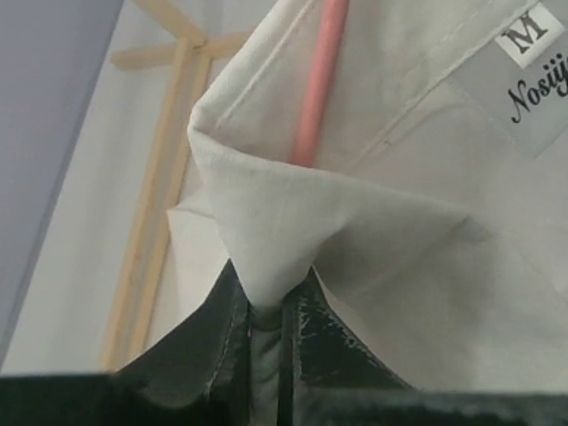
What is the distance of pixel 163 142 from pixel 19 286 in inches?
10.78

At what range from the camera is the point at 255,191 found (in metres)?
0.10

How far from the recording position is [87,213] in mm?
653

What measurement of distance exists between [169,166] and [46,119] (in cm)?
22.3

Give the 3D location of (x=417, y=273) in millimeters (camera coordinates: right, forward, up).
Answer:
(32, 135, -14)

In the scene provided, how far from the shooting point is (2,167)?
66.6cm

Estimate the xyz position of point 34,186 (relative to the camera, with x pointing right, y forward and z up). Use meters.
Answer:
(-0.304, 0.703, 0.033)

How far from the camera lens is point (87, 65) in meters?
0.75

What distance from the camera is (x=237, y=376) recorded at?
0.08 metres

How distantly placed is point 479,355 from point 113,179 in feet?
1.86

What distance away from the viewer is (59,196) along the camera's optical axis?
0.69 metres

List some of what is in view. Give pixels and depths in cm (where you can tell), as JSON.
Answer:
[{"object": "collar", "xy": [264, 309], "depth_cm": 10.7}, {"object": "pink hanger", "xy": [319, 68]}]

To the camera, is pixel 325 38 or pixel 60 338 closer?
pixel 325 38

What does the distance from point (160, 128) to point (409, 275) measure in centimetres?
47.7

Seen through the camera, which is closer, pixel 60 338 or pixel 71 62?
pixel 60 338

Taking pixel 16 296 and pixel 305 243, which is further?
pixel 16 296

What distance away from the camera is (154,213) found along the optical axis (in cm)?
57.1

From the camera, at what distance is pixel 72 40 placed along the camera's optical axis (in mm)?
729
